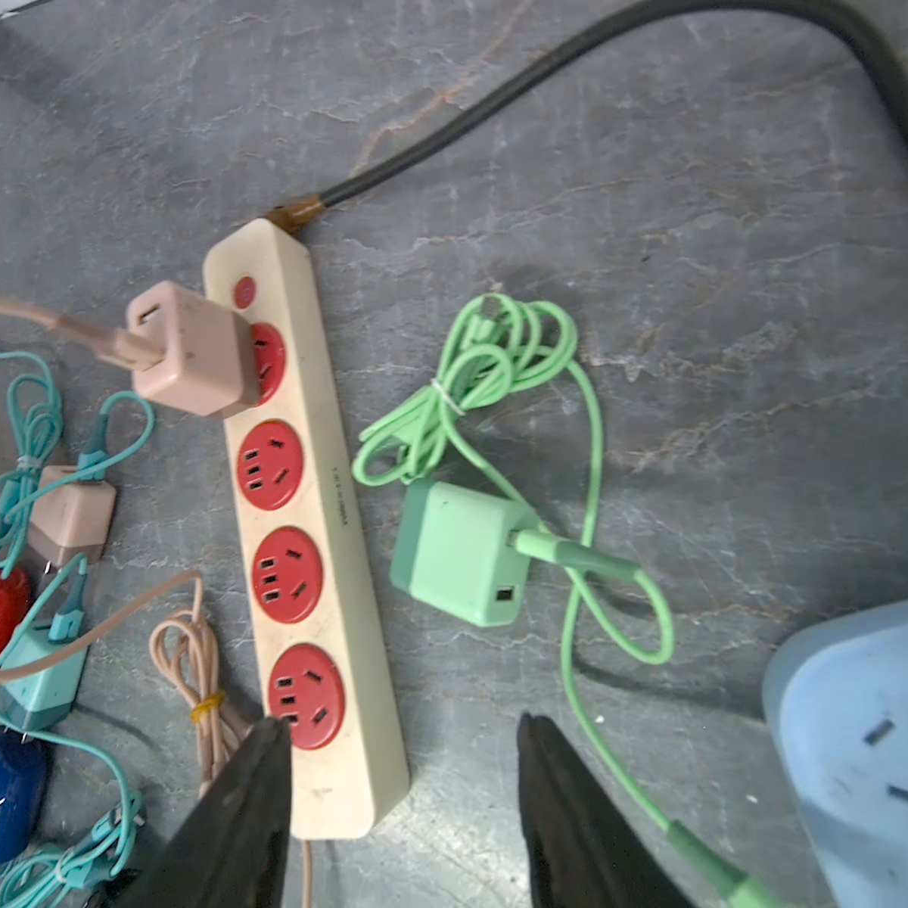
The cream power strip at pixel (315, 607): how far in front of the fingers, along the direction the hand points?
3.7 in
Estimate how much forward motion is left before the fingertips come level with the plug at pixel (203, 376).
4.9 in
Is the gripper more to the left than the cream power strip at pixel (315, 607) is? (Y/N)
N
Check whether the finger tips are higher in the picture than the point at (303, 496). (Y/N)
N
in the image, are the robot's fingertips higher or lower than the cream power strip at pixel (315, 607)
Lower
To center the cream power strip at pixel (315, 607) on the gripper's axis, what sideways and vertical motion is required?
Left: 1.4 in, down: 2.2 in
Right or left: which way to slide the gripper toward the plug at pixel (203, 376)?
Left
